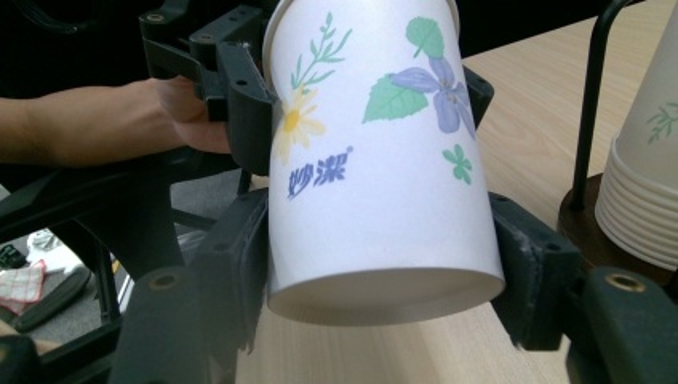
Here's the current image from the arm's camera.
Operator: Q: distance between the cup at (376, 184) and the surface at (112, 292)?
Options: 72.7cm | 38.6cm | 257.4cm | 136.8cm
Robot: 136.8cm
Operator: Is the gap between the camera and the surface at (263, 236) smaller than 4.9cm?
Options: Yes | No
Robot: No
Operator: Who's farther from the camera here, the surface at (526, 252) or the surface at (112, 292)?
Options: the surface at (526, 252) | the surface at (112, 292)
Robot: the surface at (112, 292)
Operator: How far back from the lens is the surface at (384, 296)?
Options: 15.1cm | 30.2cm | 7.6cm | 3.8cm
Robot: 7.6cm
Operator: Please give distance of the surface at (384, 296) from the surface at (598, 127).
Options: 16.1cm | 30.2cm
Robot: 30.2cm
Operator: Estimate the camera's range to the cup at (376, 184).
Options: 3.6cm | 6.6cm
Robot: 6.6cm
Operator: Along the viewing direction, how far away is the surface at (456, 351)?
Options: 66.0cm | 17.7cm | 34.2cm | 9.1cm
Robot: 17.7cm
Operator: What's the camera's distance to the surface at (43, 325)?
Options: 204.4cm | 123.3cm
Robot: 123.3cm
